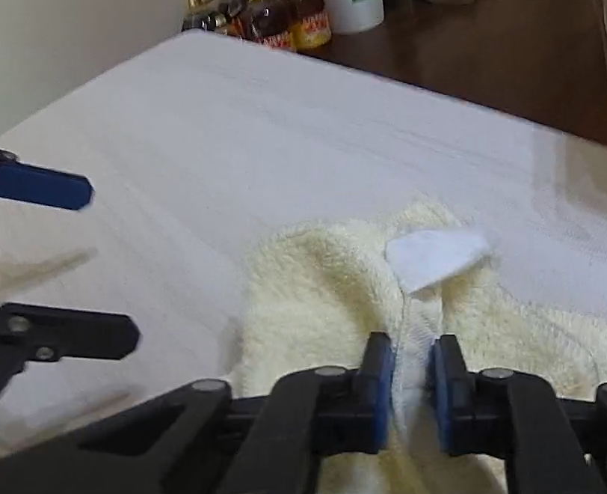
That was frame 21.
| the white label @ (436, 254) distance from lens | 17.1 centimeters. |
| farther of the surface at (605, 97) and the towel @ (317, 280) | The surface at (605, 97). |
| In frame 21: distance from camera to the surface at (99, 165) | 40.2 centimeters. |
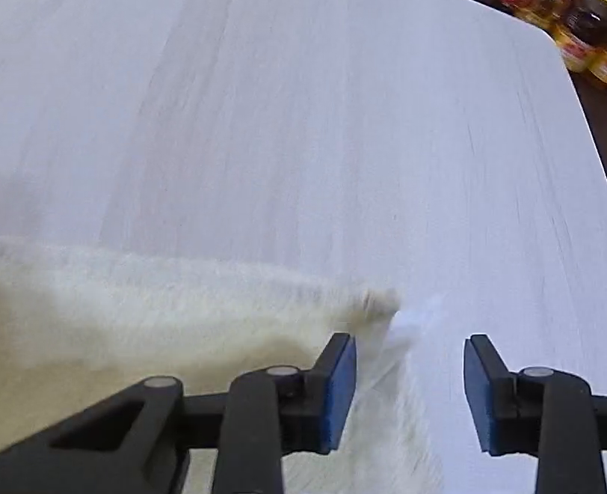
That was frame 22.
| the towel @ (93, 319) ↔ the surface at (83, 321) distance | 0.4 centimeters. |
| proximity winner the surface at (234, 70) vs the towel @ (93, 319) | The towel @ (93, 319). |
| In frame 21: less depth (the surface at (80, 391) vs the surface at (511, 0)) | The surface at (80, 391). |
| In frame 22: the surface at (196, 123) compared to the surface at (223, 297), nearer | The surface at (223, 297). |
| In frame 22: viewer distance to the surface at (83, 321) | 18.1 centimeters. |
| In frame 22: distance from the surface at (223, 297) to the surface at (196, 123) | 8.6 centimeters. |
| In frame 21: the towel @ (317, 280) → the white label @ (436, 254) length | 3.8 centimeters. |
